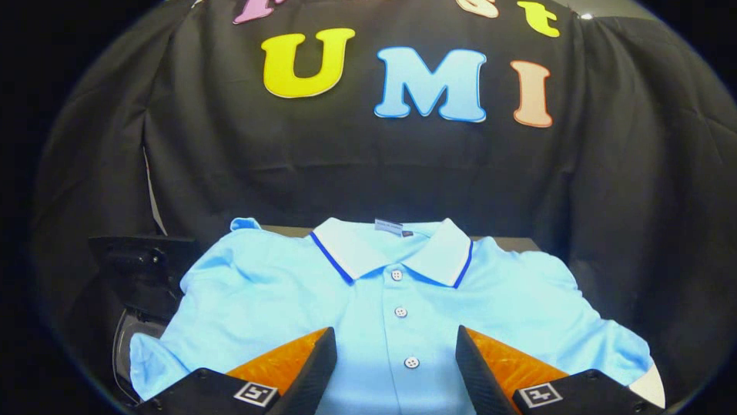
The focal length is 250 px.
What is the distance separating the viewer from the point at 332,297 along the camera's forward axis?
189 millimetres

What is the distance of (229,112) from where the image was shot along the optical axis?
77.4cm

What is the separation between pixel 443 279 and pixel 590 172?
94.4cm

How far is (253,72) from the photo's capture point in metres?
0.731

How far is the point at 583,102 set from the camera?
2.121 ft

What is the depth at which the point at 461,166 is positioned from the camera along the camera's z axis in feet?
2.873

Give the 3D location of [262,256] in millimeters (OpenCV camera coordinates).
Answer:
(-102, 49, 220)

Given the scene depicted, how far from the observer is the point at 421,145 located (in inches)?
33.91

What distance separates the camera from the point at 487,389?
0.233 ft

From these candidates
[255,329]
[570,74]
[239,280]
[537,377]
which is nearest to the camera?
[537,377]

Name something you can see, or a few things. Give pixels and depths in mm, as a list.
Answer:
- light blue polo shirt (381, 316): 172 mm

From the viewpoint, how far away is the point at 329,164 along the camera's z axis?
2.988 ft

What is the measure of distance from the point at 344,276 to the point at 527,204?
0.966m

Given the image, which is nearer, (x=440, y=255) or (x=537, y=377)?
(x=537, y=377)

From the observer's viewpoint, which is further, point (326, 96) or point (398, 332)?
point (326, 96)

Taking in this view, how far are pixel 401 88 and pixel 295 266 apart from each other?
80.1cm

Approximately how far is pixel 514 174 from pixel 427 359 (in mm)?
931

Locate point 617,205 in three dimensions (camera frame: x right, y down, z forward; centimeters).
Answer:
(87.2, -4.7, 56.8)
